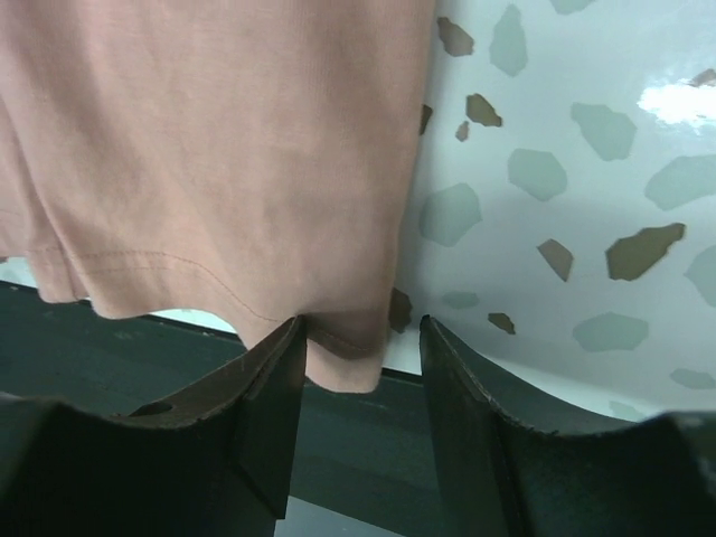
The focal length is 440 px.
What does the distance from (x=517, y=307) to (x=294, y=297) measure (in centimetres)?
7.1

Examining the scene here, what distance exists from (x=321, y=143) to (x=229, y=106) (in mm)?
29

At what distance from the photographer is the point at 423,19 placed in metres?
0.097

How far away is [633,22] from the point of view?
8.7cm

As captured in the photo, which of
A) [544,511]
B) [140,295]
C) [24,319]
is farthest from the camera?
[24,319]

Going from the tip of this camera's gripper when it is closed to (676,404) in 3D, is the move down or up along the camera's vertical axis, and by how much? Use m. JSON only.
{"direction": "down", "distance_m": 0.021}

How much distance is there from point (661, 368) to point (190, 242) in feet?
0.519

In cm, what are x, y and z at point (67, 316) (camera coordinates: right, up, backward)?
(-16.1, -2.2, -23.5)

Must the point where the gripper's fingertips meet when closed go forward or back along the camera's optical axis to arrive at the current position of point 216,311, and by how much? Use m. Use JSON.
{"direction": "forward", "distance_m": 0.028}

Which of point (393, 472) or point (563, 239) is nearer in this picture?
point (563, 239)

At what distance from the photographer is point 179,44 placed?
117 millimetres

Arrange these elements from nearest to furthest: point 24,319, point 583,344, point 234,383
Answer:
1. point 234,383
2. point 583,344
3. point 24,319

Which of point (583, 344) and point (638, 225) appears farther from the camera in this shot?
point (583, 344)

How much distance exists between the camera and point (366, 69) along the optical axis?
0.346 feet

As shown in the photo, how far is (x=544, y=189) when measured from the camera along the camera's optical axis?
111mm

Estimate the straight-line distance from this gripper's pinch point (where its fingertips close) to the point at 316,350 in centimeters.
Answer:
2.0

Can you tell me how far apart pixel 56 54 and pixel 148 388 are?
0.173 m

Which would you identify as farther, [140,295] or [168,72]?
[140,295]

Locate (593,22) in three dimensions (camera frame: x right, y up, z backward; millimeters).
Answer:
(46, 52, -89)

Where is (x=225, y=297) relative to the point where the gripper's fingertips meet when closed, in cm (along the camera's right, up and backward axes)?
(-5.2, 1.0, -1.7)

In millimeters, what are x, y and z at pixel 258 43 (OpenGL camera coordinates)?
(-26, 57, -107)

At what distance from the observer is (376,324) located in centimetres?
14.6

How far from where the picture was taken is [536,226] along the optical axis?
0.385 ft

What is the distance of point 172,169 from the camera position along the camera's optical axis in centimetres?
14.2

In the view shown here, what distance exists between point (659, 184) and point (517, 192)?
0.032m

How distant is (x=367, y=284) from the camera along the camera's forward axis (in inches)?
5.34

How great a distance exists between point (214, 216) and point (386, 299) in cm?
6.2
